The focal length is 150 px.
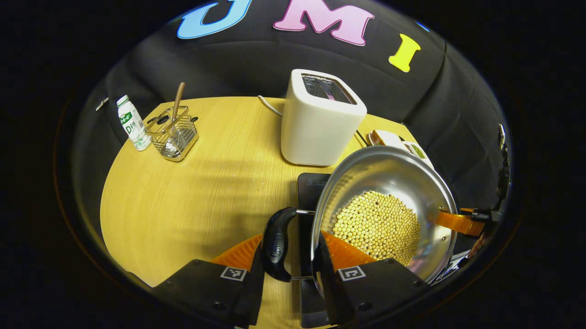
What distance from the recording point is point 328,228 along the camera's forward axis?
162 millimetres

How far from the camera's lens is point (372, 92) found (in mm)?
502

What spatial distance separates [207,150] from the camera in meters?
0.257

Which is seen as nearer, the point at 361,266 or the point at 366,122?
the point at 361,266

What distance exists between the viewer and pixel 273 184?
23.5cm

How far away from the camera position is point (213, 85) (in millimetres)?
417

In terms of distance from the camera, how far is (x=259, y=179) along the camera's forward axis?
23.6cm

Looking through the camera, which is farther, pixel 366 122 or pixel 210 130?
pixel 366 122

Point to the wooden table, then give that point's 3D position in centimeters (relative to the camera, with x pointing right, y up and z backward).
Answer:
(206, 191), at (-14.0, -4.6, -20.7)

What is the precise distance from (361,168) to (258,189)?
0.518 feet

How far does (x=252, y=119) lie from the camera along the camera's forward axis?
333 mm

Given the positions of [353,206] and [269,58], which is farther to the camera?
[269,58]

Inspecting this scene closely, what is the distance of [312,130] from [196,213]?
0.227 m

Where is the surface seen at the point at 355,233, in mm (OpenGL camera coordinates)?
(82, -99, -161)

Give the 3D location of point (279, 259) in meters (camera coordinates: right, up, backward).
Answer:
(-0.010, -0.082, -0.092)

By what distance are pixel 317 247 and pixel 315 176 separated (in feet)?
0.446

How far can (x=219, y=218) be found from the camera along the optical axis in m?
0.186

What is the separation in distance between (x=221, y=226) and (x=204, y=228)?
0.028 m
